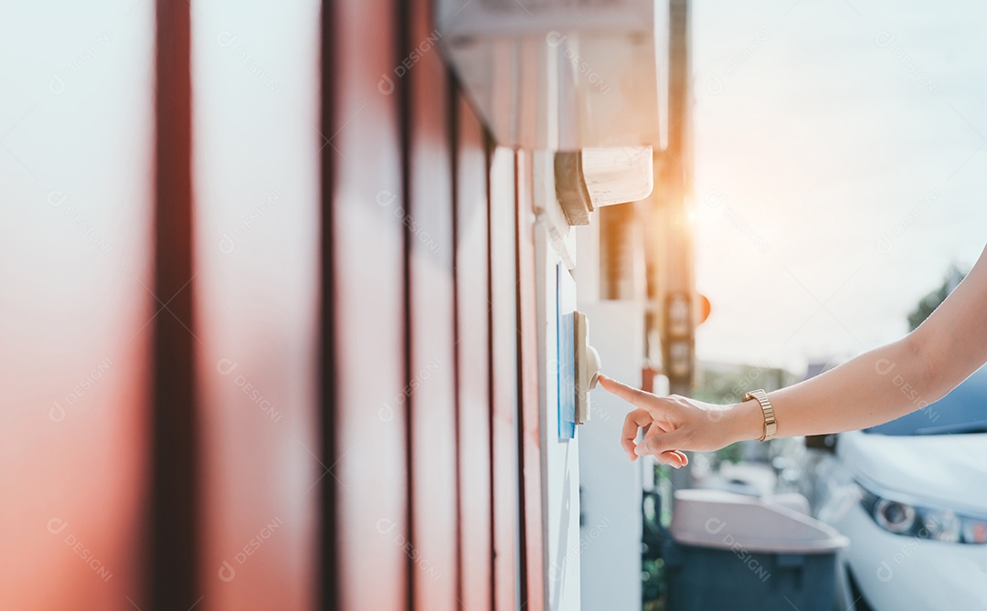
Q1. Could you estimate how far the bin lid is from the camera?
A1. around 268.3 centimetres

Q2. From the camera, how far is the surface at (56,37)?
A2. around 52.9 centimetres

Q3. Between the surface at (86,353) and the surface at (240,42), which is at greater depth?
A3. the surface at (240,42)

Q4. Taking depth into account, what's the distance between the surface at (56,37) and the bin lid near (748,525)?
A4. around 255.1 centimetres

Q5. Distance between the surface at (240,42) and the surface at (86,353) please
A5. around 25.6 centimetres

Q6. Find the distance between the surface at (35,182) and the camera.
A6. around 52.0 centimetres

